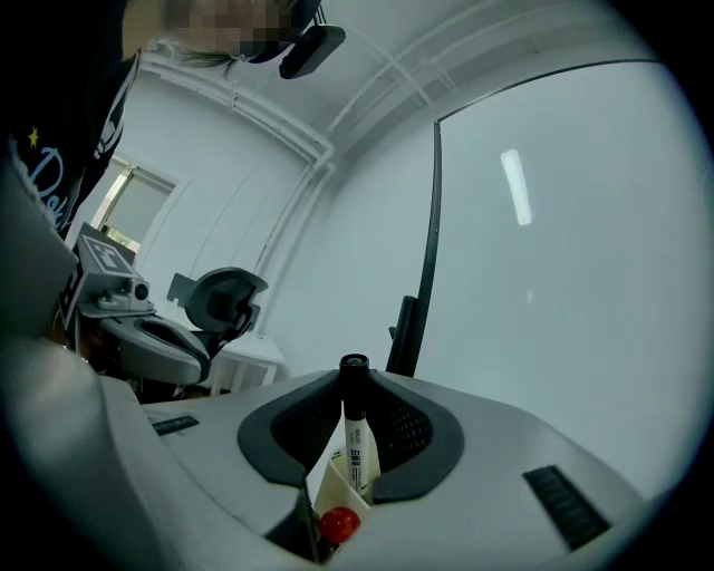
the spot at pixel (504, 310) vs the spot at pixel (224, 185) nearer camera = the spot at pixel (504, 310)
farthest of the spot at pixel (391, 211) and the spot at pixel (312, 292) = the spot at pixel (312, 292)
the spot at pixel (211, 235) camera depth = 1.18 m
